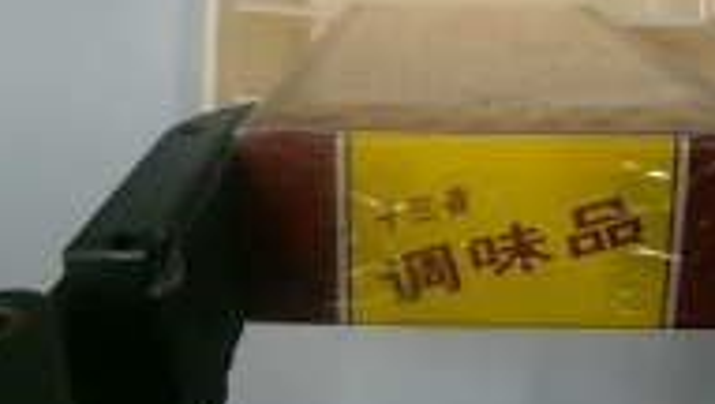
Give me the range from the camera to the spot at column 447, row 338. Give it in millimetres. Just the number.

270

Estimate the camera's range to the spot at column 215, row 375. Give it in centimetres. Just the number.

8

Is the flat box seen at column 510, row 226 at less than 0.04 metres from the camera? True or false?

False

